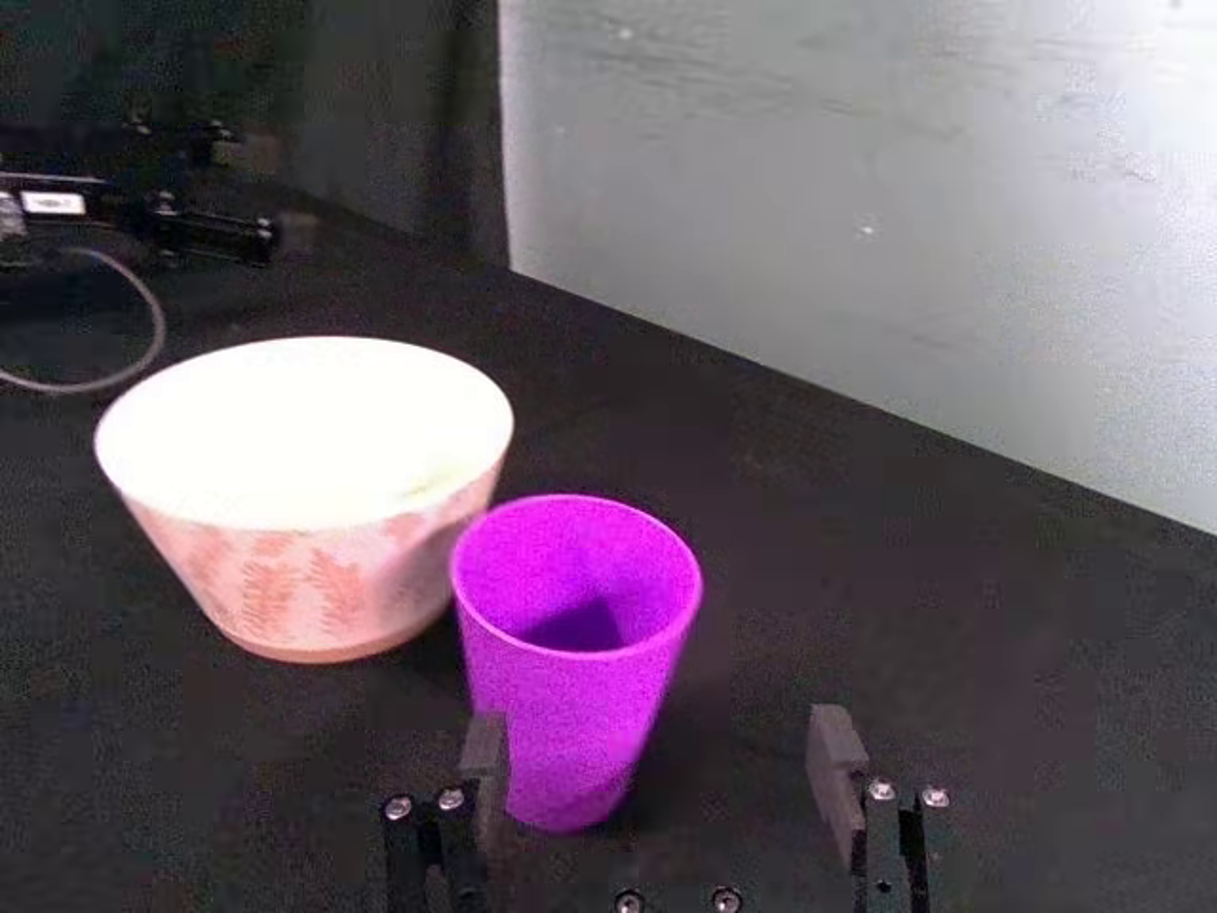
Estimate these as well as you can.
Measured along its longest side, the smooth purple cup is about 93 mm.
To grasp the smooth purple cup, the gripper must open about 56 mm.
